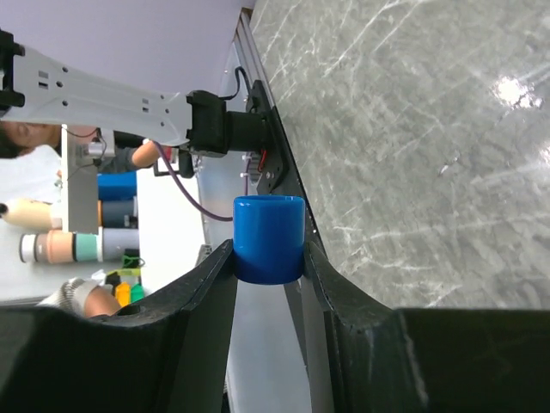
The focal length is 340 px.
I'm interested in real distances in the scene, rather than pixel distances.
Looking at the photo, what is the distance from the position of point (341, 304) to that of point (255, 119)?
1.565 feet

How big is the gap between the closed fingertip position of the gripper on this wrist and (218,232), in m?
0.738

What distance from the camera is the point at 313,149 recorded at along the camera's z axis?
42.5 cm

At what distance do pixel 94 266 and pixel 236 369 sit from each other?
2.131 metres

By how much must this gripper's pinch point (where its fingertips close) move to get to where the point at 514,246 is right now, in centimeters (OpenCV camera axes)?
(14.8, 0.7, 5.5)

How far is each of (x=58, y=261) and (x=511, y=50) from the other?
2.725 m

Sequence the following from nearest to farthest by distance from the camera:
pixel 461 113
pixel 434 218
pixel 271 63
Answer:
pixel 461 113 < pixel 434 218 < pixel 271 63

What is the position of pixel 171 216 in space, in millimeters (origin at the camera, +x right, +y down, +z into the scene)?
(-746, 80, 2288)

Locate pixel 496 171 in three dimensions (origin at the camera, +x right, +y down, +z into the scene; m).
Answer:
(0.137, -0.021, 0.214)

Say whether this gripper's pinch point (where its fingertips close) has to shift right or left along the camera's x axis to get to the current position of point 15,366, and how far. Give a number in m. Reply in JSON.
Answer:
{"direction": "left", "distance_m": 0.019}

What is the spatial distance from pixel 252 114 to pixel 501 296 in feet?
1.377

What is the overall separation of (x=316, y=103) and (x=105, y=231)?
2.442m

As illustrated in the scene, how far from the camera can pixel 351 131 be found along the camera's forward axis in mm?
353

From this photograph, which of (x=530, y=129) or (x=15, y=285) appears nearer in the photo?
(x=530, y=129)

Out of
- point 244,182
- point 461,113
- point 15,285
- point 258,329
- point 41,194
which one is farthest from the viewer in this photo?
point 41,194

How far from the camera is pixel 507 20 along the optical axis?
207 mm

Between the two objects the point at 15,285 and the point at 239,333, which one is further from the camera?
the point at 15,285

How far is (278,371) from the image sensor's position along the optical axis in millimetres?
520

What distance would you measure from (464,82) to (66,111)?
36.4 centimetres

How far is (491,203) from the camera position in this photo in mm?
218

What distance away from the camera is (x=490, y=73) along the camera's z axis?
217mm

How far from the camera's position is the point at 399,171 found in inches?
11.50

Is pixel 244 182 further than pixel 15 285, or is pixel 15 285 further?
pixel 15 285

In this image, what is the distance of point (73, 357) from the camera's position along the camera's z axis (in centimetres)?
3.5

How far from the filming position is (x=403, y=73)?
0.286 metres

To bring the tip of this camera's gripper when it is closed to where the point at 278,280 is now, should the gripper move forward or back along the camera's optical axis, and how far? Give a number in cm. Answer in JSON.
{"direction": "back", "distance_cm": 2.5}

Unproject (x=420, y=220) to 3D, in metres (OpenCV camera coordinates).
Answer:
(0.112, 0.013, 0.270)
